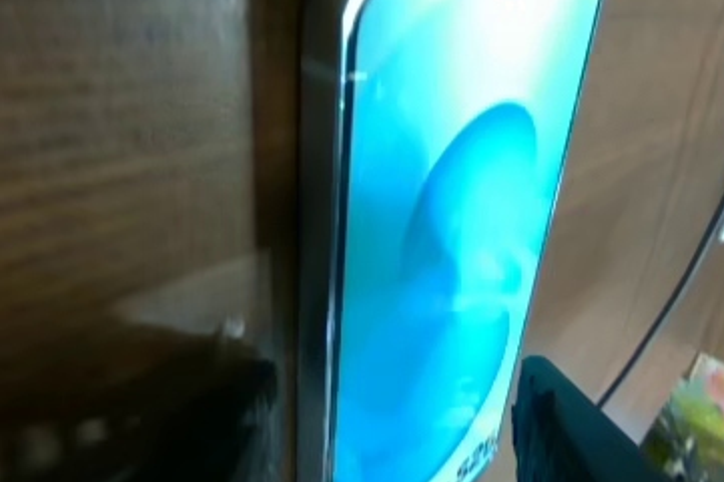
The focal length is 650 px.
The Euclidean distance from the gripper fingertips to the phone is 0.05 meters.
